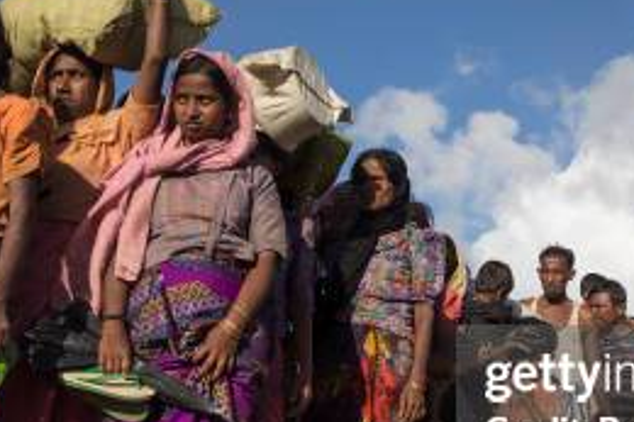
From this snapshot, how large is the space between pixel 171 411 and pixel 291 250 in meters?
1.01

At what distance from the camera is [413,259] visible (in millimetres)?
4491

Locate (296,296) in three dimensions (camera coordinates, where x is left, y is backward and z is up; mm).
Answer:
(78, -3832, -323)

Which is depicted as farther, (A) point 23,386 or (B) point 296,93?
(B) point 296,93

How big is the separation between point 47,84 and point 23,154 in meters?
0.92

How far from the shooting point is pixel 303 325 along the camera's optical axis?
3820 millimetres

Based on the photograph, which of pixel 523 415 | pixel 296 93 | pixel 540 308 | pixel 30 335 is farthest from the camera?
pixel 540 308

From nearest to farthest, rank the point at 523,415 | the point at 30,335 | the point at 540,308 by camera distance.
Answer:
1. the point at 30,335
2. the point at 523,415
3. the point at 540,308

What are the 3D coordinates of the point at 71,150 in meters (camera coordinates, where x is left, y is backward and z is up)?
(0.88, -3.68, 0.22)

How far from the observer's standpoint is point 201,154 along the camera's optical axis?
3385mm

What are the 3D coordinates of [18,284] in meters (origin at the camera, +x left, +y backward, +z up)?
(0.92, -3.13, -0.23)

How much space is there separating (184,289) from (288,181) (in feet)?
4.69

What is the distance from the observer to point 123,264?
3227 millimetres

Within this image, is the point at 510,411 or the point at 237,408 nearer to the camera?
the point at 237,408

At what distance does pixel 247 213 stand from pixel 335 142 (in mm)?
1258

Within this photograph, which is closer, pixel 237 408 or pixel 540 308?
pixel 237 408

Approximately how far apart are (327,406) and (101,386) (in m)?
1.66

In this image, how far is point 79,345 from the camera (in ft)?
10.2

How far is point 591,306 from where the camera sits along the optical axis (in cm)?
650

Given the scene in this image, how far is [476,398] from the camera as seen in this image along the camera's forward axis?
17.1 ft

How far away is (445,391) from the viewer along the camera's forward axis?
197 inches

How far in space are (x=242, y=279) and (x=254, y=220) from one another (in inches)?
7.7

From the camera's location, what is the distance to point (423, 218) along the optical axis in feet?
15.6
